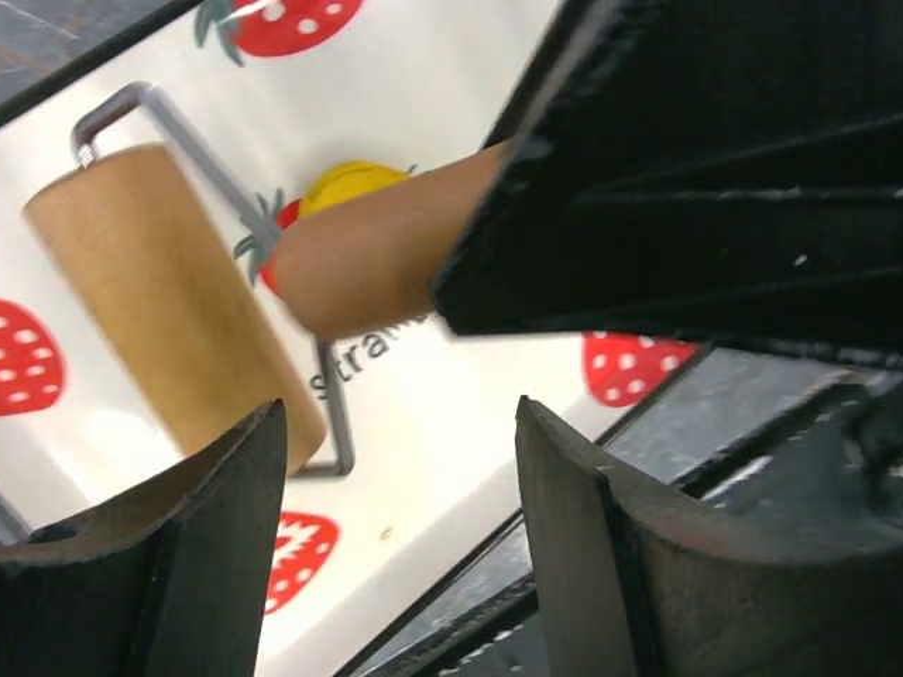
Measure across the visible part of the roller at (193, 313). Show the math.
Physical size ≈ 3.6 cm
Opposite edges: (120, 360), (245, 281)
Apparent size = √((245 - 120)² + (360 - 281)²) = 148 px
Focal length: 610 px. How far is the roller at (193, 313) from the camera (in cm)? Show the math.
Depth = focal length · physical size / apparent size = 610 · 3.6 / 148 = 14.8 cm
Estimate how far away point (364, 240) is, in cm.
11.3
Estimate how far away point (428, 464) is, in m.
0.282
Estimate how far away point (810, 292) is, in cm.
7.9
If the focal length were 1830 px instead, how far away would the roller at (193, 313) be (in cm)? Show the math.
Depth = focal length · physical size / apparent size = 1830 · 3.6 / 148 = 44.5 cm
